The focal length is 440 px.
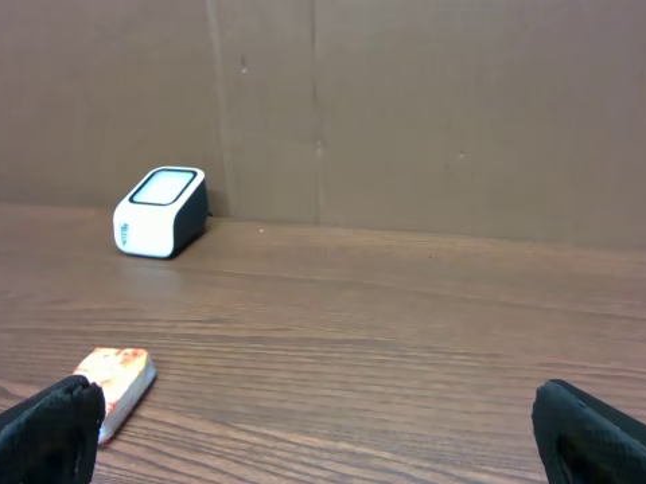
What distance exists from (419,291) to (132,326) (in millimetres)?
302

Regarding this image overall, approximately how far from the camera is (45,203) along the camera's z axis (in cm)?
79.7

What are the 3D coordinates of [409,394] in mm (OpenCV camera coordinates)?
(69, 121, 345)

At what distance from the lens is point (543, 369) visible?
366 mm

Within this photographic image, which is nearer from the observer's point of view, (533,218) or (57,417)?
(57,417)

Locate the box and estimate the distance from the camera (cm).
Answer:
(116, 377), 33.0 cm

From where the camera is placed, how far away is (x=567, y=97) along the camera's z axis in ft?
1.668

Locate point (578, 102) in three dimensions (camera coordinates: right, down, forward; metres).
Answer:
(0.301, -0.165, 0.509)

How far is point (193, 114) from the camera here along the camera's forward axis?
640 mm

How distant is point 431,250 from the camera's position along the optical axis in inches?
22.62

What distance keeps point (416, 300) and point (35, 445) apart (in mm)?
422

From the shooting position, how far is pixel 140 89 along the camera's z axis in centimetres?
64.6

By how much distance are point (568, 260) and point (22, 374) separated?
599 millimetres

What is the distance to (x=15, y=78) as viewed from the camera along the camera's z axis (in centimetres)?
70.1

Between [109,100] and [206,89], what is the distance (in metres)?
0.170

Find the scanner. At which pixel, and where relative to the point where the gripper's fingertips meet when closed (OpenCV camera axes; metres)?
(160, 213), offset (-0.204, -0.071, 0.454)

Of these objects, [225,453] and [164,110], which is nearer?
[225,453]

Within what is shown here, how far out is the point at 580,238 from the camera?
57.8cm

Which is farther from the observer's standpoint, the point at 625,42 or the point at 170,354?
the point at 625,42

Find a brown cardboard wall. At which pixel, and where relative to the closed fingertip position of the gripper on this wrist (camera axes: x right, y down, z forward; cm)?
(466, 121), offset (18.0, -18.7, 45.3)
